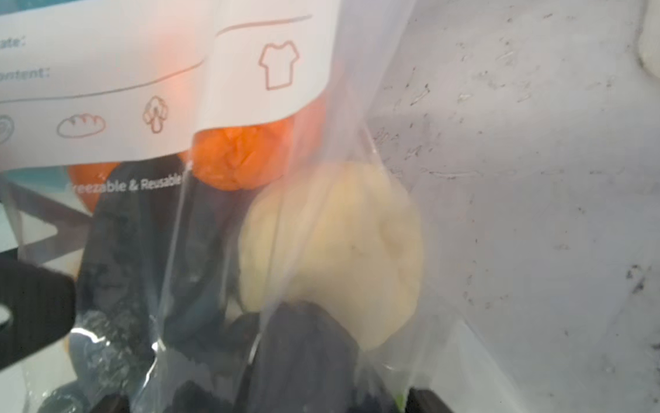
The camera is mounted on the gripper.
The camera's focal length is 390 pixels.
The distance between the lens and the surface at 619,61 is 17.4 cm.
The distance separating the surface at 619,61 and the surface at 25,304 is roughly 22.1 cm.
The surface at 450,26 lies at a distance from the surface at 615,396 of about 15.4 cm.
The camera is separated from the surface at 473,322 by 17.0 cm.
